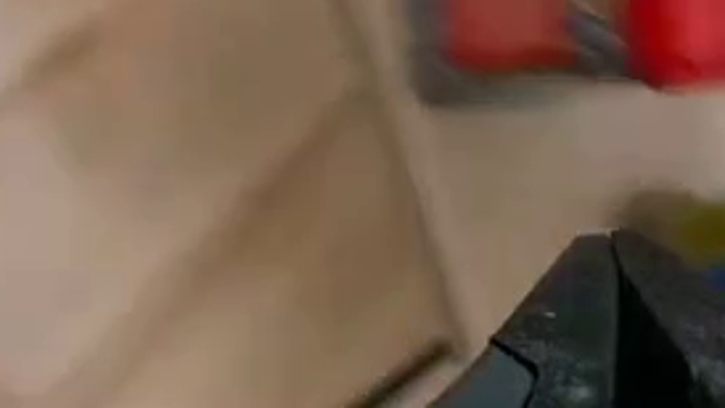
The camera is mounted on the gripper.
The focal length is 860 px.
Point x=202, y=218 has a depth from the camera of 34.9 centimetres.
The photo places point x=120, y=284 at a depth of 33.3 centimetres.
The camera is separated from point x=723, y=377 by 6.4 centimetres.
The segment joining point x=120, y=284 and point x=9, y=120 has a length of 6.9 centimetres.
